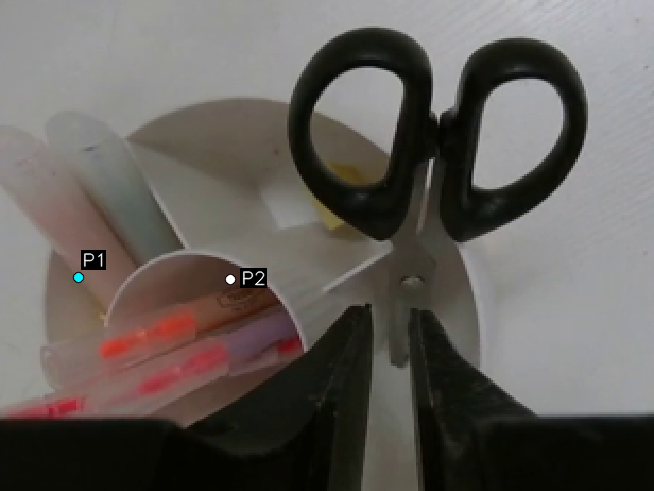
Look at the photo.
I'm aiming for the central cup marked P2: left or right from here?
left
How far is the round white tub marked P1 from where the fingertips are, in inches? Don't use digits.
four inches
